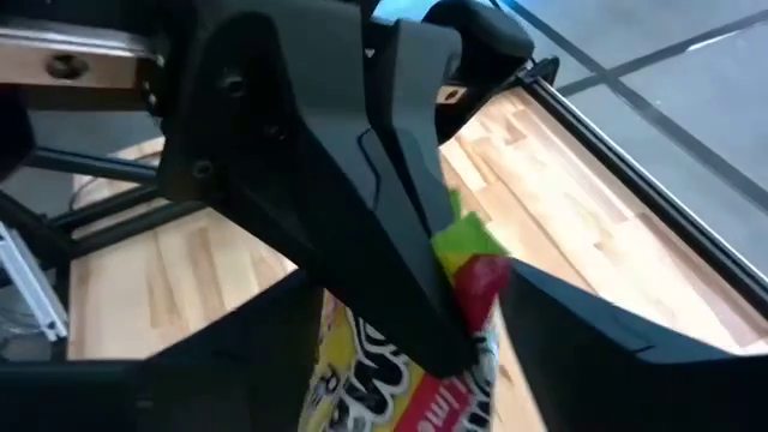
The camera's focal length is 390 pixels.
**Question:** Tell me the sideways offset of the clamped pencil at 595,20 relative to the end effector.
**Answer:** no clamped pencil visible

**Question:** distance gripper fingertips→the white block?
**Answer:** not in the image

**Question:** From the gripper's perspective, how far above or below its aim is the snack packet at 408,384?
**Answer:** down: 0.5 in

